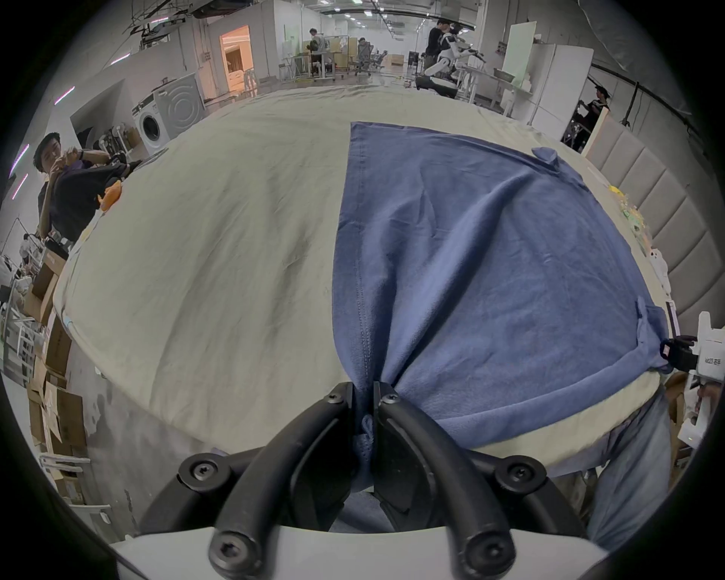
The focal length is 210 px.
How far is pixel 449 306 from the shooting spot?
164 millimetres

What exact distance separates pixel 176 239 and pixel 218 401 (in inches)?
7.57

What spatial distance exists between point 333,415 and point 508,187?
331 mm

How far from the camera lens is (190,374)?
0.13 metres

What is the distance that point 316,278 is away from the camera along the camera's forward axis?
176 mm

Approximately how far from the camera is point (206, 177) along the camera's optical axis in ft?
0.83

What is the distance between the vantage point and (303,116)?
0.38 metres

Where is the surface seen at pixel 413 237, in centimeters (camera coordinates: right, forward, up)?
(4.7, 19.1, 4.9)

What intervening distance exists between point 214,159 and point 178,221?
0.581 ft

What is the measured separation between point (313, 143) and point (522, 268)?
34.2 centimetres

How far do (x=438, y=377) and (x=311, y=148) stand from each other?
342mm

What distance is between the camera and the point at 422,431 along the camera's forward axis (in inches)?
2.51

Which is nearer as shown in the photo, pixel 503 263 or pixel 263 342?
pixel 263 342

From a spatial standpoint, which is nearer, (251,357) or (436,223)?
(251,357)

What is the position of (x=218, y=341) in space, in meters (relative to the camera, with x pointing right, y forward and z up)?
(-0.118, 0.146, -0.041)

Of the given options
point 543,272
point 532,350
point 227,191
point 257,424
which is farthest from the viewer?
point 227,191

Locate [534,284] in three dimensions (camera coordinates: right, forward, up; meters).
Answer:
(0.178, 0.177, 0.006)

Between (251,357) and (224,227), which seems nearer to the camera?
(251,357)

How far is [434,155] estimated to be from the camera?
10.46 inches

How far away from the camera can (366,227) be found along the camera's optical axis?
7.56 inches

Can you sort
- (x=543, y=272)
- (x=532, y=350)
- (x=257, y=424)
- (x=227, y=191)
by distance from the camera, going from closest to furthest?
(x=257, y=424) < (x=532, y=350) < (x=543, y=272) < (x=227, y=191)

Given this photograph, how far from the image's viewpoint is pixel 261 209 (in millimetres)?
206

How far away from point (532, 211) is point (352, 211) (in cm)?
24.9
